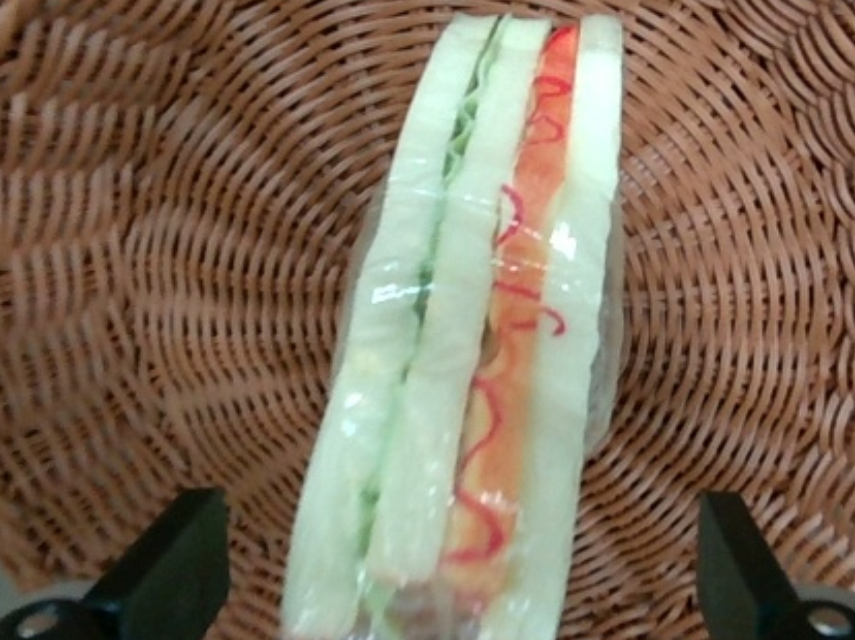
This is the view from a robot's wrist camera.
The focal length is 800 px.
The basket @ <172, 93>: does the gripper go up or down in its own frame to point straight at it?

up

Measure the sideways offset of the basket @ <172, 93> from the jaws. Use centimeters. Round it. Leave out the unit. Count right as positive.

-9

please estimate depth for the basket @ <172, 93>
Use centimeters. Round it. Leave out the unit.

24

